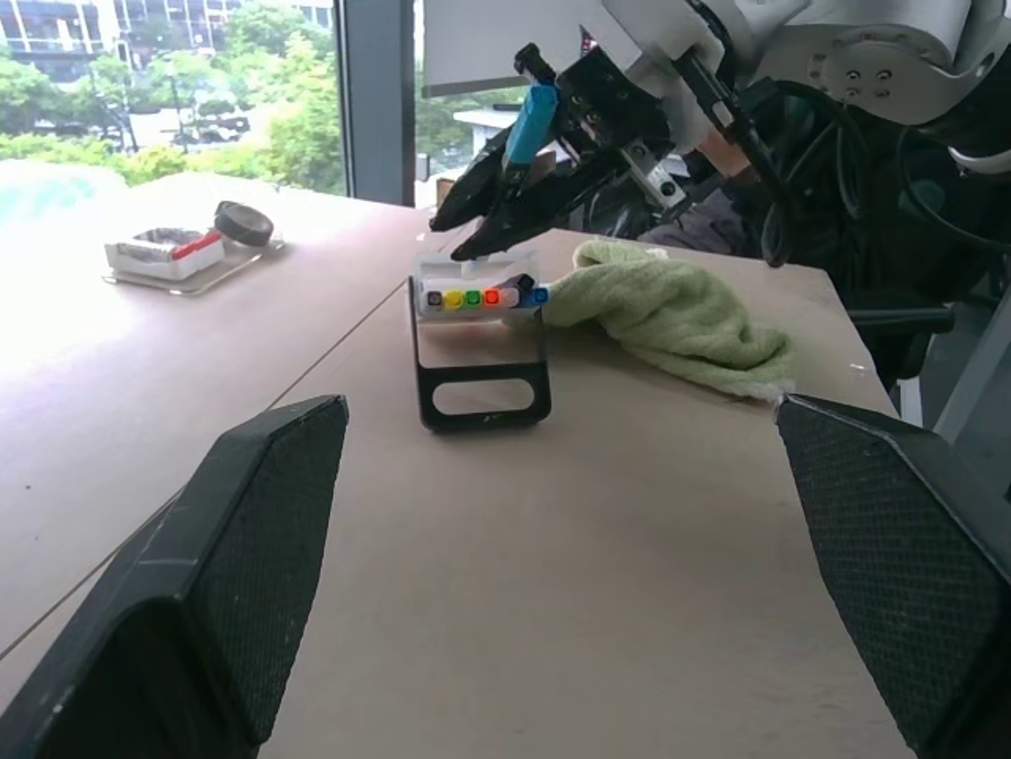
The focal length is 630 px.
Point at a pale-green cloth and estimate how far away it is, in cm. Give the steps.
Position in the image: (672, 312)
Opposite edges: (569, 273), (795, 364)
Apparent span = √((795 − 569)² + (364 − 273)²) = 244 px
Real span ≈ 16.2 cm
Distance from the camera = focal length × real span ÷ apparent span = 630 × 16.2 ÷ 244 = 41.8 cm
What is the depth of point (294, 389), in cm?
38.2
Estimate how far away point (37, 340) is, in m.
0.409
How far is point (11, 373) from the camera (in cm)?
37.3
